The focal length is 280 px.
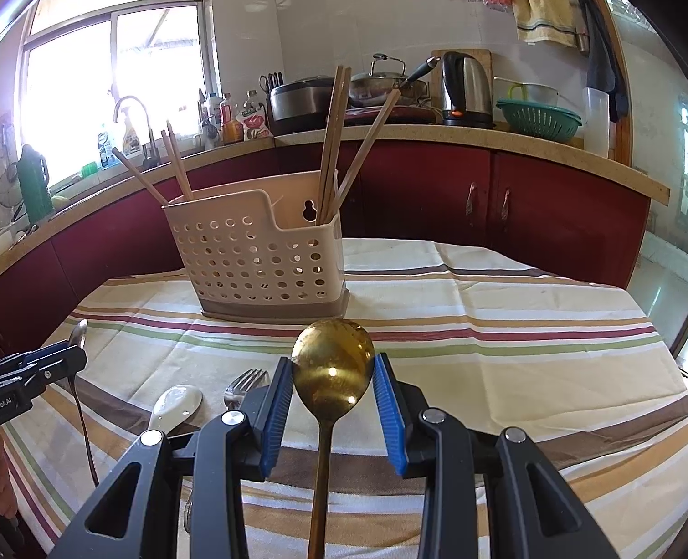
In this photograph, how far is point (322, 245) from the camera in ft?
0.830

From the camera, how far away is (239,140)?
111.5 cm

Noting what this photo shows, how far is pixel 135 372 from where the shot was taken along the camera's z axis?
238 mm

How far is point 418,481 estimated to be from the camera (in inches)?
5.62

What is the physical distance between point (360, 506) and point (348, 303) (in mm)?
221

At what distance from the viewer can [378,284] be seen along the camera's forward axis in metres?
0.349

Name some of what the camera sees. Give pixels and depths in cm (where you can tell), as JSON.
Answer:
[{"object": "round tabletop", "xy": [522, 376], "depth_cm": 20.3}, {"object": "steel fork", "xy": [242, 385]}, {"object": "white ceramic soup spoon", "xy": [176, 405], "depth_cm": 18.5}]

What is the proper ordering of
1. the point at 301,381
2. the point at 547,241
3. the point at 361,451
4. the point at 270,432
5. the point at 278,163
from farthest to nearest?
1. the point at 278,163
2. the point at 547,241
3. the point at 361,451
4. the point at 301,381
5. the point at 270,432

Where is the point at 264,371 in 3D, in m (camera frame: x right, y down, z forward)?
(-0.073, 0.084, 0.240)

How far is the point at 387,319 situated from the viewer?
0.289m

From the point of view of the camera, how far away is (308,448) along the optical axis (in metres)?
0.172

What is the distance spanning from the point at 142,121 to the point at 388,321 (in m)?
1.439

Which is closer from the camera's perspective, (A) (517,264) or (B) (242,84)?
(A) (517,264)

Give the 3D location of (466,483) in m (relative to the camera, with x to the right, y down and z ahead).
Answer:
(0.029, 0.047, 0.047)

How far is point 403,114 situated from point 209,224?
0.753m

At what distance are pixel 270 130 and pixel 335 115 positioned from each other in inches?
41.70

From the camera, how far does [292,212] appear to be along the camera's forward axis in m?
0.296

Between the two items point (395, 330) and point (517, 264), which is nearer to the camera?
point (395, 330)
